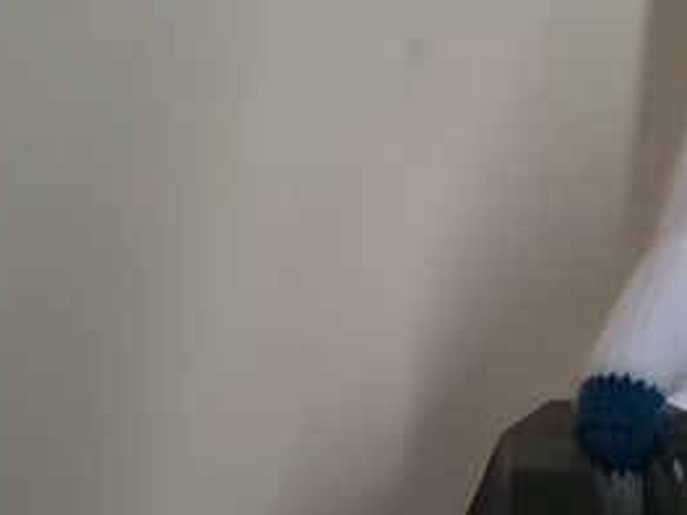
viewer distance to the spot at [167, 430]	10.1 cm
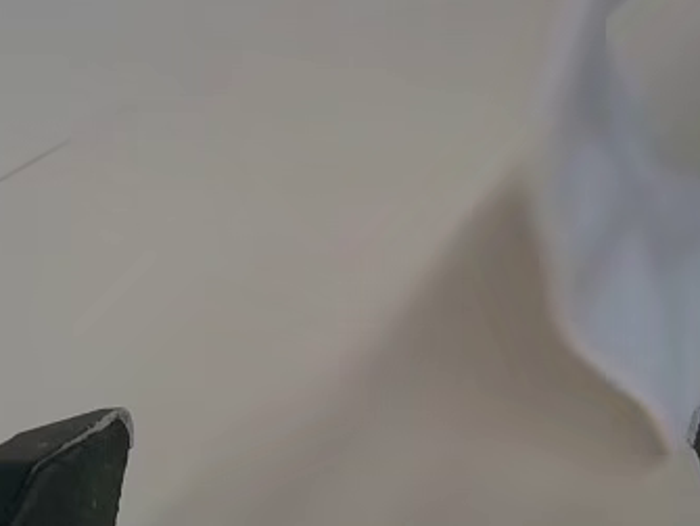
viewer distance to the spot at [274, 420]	18.3 cm
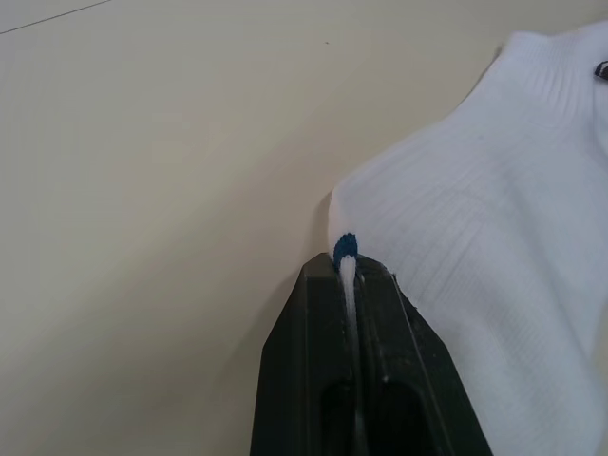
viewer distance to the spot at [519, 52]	16.7 cm
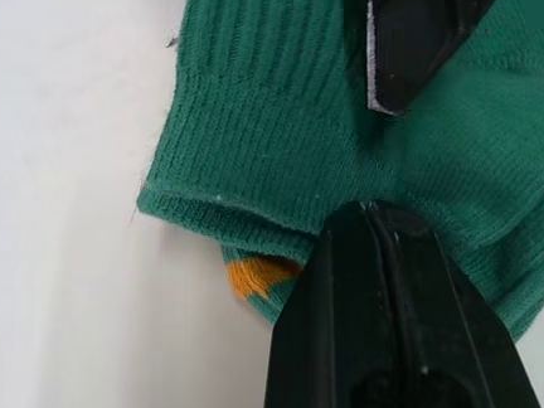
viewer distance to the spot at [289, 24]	9.3 cm
